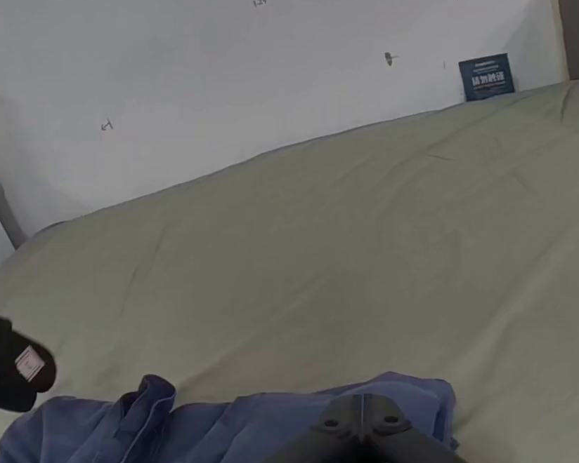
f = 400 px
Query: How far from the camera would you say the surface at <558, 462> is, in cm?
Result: 18.1
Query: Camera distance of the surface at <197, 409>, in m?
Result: 0.307
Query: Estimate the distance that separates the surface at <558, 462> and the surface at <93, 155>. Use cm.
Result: 152.9
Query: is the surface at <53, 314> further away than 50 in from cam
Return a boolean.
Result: False
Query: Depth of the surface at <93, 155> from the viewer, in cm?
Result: 135.4
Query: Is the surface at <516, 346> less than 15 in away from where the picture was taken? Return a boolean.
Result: True
